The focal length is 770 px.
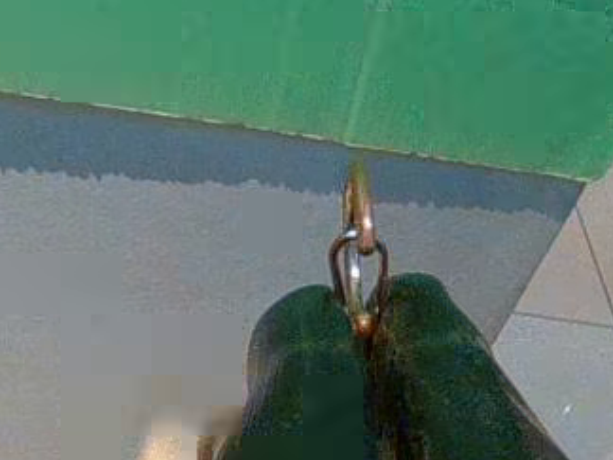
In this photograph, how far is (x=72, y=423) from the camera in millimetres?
333

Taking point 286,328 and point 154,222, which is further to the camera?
point 154,222

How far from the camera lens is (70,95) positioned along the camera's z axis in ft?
0.694

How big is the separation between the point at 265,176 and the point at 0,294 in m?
0.112

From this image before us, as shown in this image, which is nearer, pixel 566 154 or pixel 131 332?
pixel 566 154

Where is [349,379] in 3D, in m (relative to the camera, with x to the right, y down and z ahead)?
(0.004, 0.015, 0.075)

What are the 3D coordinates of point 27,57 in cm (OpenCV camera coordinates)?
(-7.3, -4.5, 20.4)

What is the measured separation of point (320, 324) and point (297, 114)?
134 mm

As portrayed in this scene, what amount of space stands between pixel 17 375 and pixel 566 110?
0.230 m

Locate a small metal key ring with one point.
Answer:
[354, 248]

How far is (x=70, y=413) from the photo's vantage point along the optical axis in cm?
32.8

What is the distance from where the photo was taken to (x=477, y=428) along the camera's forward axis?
0.218ft

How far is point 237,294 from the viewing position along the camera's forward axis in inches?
10.56

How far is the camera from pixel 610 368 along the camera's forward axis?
1007 mm

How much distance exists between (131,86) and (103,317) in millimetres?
103

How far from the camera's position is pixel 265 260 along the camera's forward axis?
0.256 meters

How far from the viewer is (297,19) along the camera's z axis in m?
0.195

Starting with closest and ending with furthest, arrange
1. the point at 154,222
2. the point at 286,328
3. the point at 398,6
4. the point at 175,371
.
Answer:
the point at 286,328 < the point at 398,6 < the point at 154,222 < the point at 175,371
